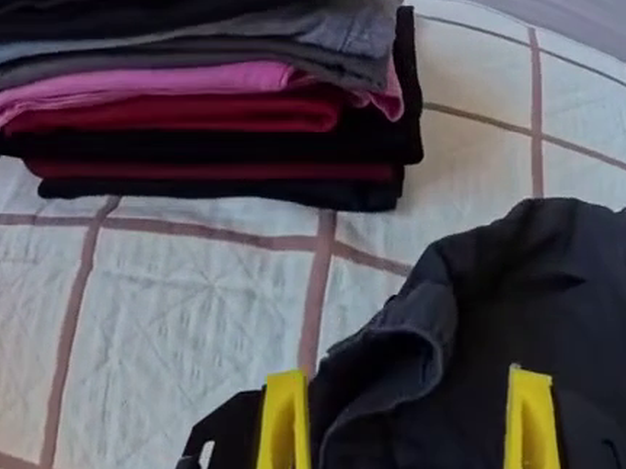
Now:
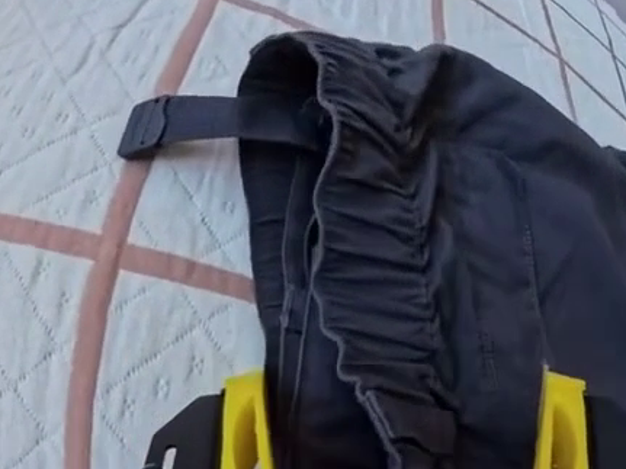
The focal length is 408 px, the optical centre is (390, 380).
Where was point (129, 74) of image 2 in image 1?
out of view
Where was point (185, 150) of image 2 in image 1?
out of view
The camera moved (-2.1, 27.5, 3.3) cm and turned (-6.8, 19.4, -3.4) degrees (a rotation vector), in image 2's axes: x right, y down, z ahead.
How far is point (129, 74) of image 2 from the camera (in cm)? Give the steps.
Same point in image 1: out of view, so can't triangulate
Estimated depth ≈ 13.3 cm
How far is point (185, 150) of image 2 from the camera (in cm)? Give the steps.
Same point in image 1: out of view, so can't triangulate
Estimated depth ≈ 14.7 cm
